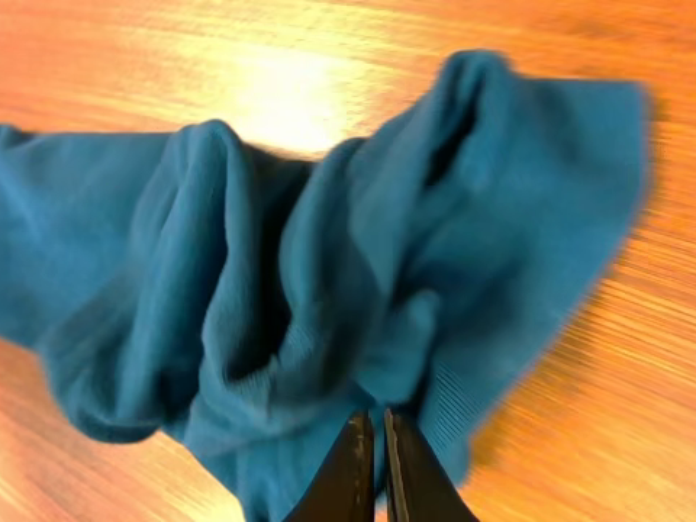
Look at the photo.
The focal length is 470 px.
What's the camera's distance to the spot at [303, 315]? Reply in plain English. The camera is 14.9cm from the spot at [303, 315].
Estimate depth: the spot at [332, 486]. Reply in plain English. Its depth is about 6.3cm.
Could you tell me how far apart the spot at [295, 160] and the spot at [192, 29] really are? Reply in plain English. Best guess: 10.8cm.
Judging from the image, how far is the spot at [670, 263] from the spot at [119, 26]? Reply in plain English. Roughly 33.8cm in a straight line.
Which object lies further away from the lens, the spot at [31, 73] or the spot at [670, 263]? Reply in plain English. Farther: the spot at [31, 73]
